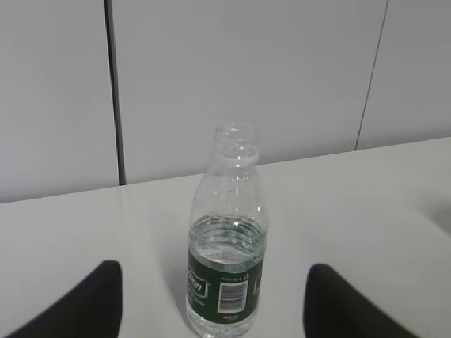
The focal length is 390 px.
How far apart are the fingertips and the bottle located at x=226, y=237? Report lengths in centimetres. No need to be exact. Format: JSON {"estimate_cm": 15}
